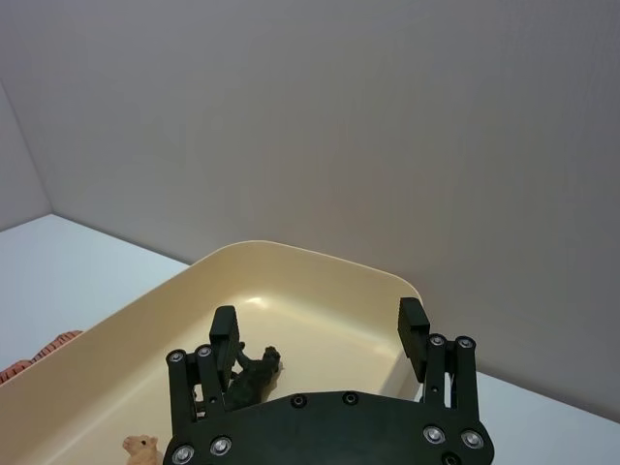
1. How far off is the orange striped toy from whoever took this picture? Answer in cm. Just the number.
34.0
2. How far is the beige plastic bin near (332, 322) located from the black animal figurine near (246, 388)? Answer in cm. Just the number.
12.5
